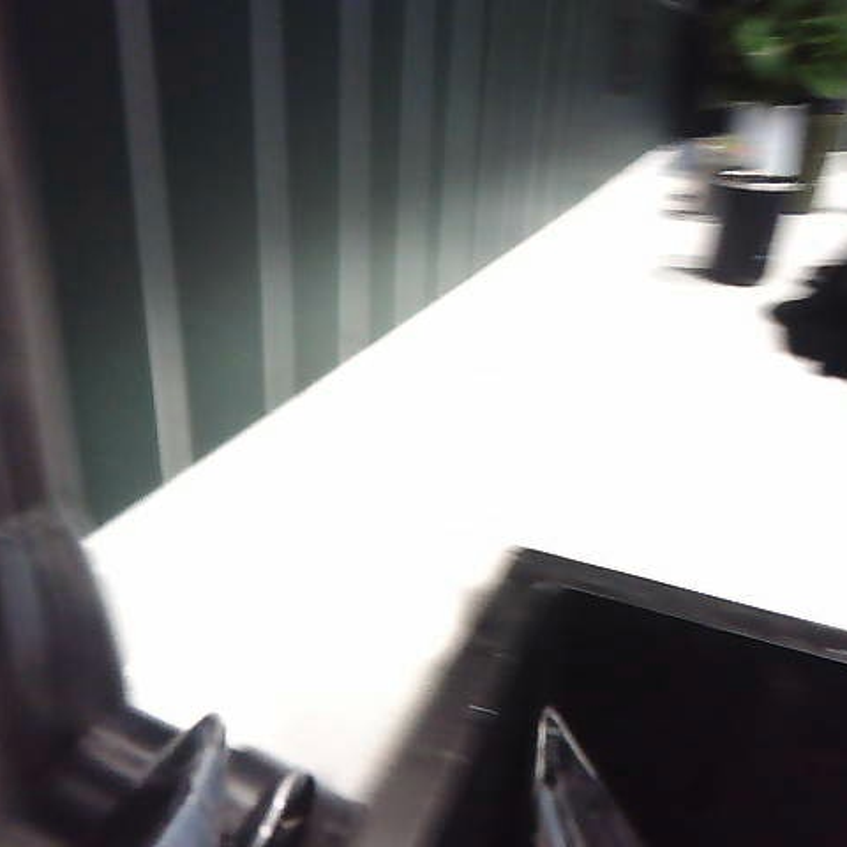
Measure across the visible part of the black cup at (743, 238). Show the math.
Actual size: about 11.1 cm
Opposite edges: (734, 282), (757, 175)
Size in the image = sqrt((757 - 734)^2 + (282 - 175)^2) = 109 px
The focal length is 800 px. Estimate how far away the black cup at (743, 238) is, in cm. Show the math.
Distance from the camera = focal length * actual size / size in the image = 800 * 11.1 / 109 = 81.5 cm
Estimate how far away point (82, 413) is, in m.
0.277
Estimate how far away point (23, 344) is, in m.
0.140
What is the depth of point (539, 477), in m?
0.476
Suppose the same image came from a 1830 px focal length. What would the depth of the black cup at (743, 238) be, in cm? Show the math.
Distance from the camera = focal length * actual size / size in the image = 1830 * 11.1 / 109 = 186.4 cm
